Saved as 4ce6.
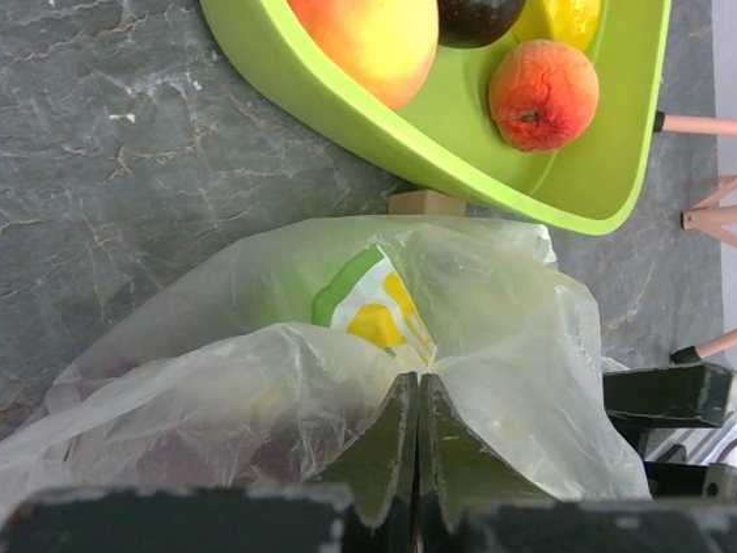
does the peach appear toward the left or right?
Right

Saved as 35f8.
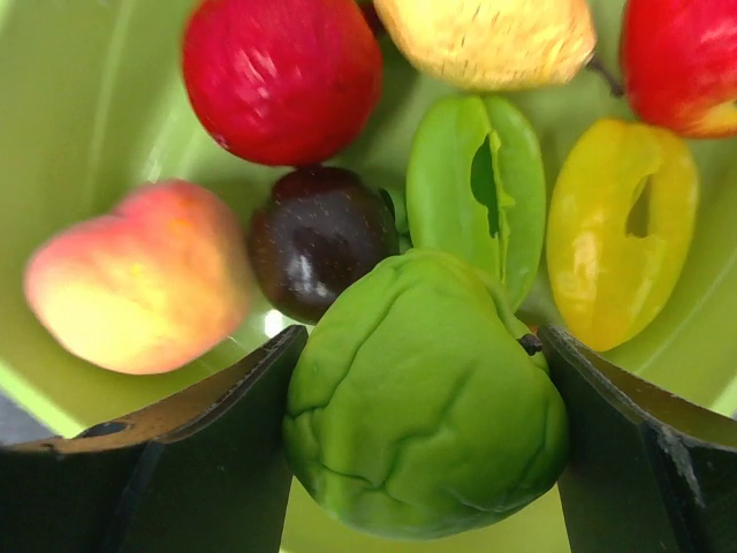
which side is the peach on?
Left

